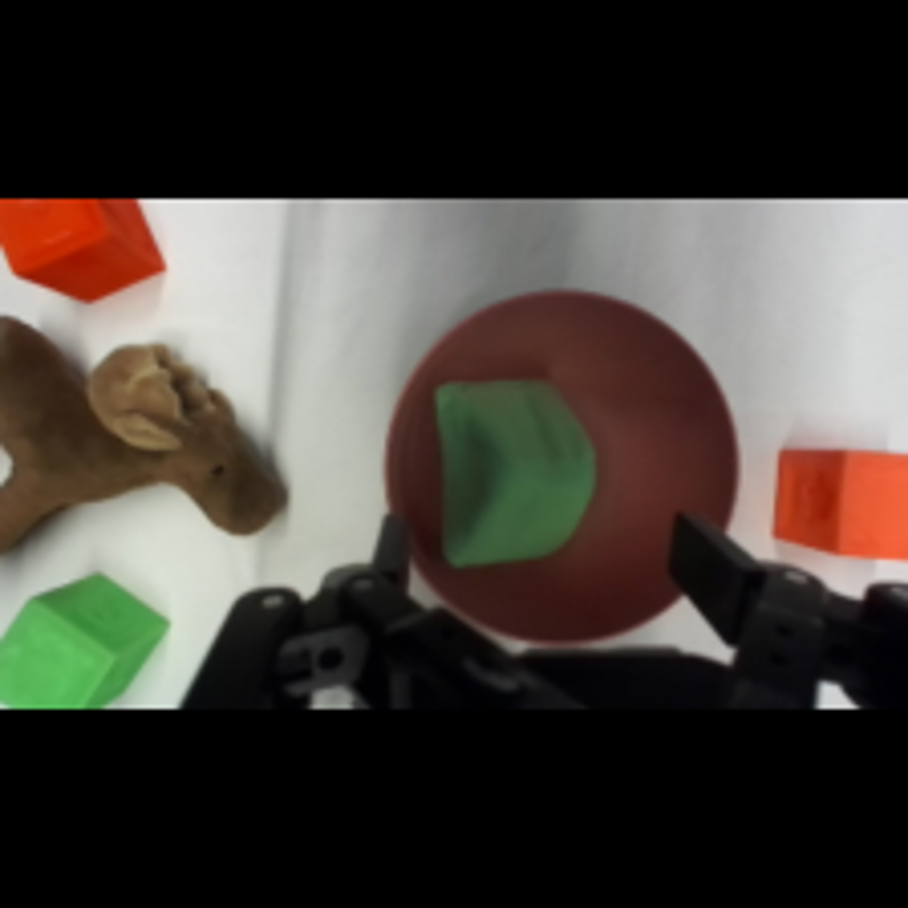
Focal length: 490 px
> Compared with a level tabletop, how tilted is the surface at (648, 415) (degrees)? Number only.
56
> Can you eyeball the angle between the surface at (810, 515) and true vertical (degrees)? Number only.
6
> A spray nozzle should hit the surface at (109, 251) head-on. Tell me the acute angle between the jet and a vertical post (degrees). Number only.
90
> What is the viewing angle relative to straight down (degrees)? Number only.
1
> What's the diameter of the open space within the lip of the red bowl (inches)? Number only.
6.7
